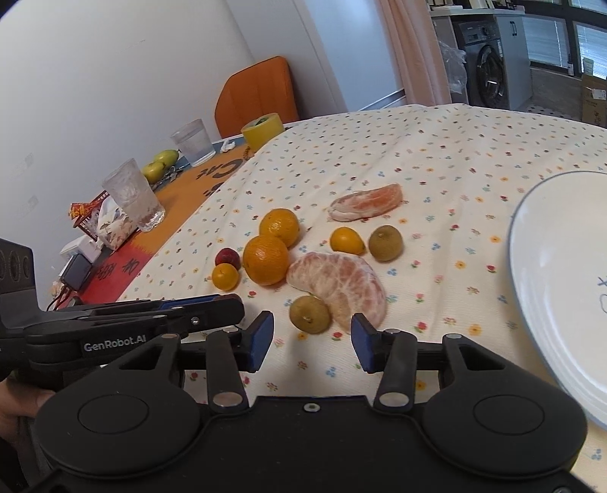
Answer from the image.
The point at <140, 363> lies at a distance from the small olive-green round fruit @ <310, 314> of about 12.7 centimetres.
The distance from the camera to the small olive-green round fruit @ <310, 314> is 18.7 centimetres.
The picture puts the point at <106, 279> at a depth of 40.1 centimetres.
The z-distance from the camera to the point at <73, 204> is 56.2 centimetres.
